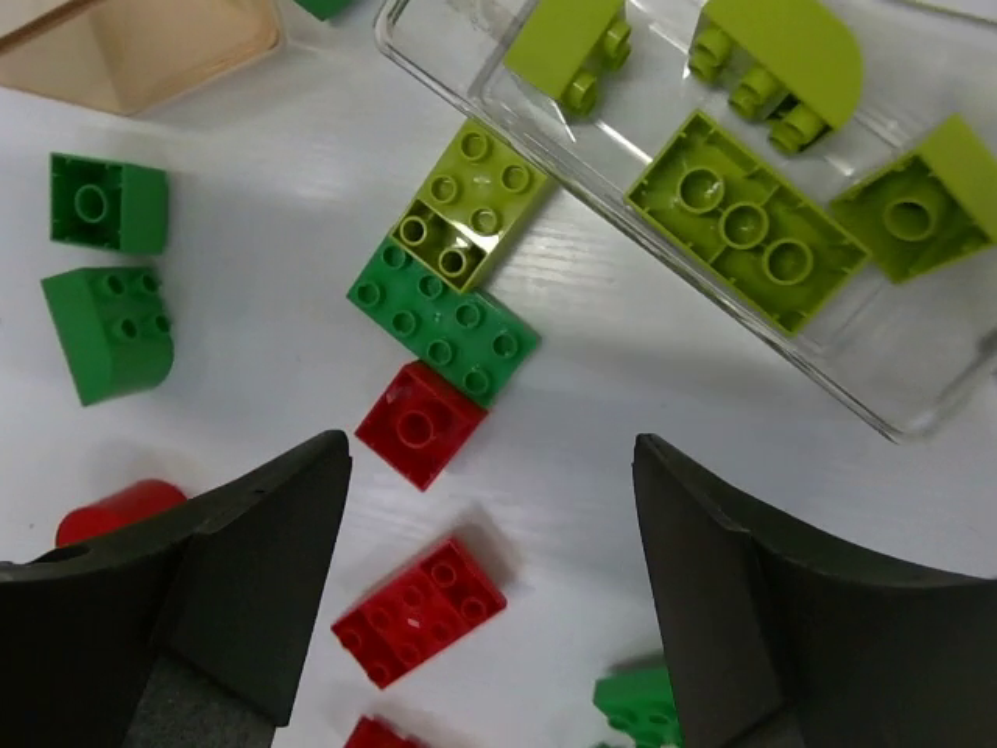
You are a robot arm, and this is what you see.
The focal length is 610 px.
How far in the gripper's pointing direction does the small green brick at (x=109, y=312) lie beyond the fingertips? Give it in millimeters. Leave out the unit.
72

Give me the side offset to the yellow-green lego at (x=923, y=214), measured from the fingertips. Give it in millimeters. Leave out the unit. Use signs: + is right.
+112

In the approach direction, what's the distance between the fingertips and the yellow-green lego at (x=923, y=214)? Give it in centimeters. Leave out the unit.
5.1

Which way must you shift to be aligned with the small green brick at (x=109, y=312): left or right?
left

